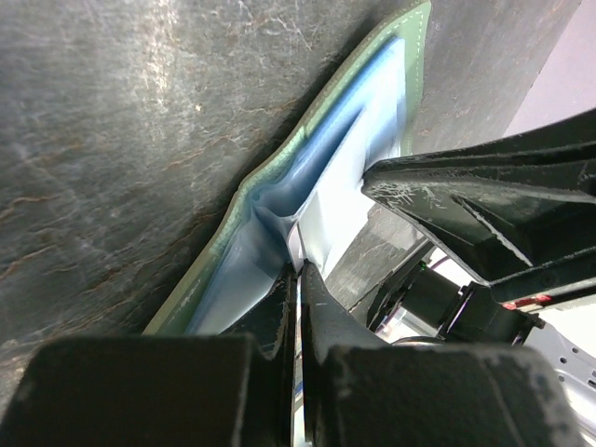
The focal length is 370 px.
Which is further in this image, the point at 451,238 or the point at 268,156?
the point at 451,238

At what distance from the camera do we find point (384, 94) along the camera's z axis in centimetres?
12.9

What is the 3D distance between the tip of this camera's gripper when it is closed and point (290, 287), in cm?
3.2

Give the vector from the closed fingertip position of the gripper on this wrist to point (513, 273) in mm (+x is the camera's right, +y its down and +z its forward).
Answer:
(96, 2, 13)

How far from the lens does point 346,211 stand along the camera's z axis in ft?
0.540

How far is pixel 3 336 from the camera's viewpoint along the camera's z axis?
0.070 m

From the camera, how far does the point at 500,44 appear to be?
261 millimetres

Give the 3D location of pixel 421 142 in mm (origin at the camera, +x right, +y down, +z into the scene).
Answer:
(74, -52, 229)

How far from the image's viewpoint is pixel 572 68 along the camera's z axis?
0.549 m

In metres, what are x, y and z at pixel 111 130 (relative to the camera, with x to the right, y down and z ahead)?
(-0.035, -0.017, 0.065)

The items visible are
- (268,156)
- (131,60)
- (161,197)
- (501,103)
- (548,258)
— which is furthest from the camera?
(501,103)

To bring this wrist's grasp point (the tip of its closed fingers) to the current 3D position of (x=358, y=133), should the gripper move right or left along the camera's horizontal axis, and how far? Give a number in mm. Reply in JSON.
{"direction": "right", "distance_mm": 21}

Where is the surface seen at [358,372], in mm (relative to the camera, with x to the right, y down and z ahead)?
(5, 13, 32)

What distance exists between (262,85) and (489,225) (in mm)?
112

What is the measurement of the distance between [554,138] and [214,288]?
137mm

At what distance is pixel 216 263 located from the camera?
0.105m

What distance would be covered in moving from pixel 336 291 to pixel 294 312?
0.158 m

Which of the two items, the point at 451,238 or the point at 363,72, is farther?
the point at 451,238

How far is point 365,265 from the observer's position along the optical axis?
0.285m

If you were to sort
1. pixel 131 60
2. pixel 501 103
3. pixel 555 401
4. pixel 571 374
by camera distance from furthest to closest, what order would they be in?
pixel 501 103, pixel 571 374, pixel 131 60, pixel 555 401

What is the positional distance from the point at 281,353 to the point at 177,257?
0.046 metres

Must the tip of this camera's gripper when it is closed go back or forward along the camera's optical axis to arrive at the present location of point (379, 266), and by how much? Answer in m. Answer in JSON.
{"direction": "forward", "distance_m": 0.185}

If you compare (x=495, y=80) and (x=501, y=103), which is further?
(x=501, y=103)

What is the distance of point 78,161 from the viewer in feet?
0.209

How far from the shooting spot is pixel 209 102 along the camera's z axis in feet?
0.262

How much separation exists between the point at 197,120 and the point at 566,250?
148 millimetres

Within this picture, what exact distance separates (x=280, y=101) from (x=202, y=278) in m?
0.054
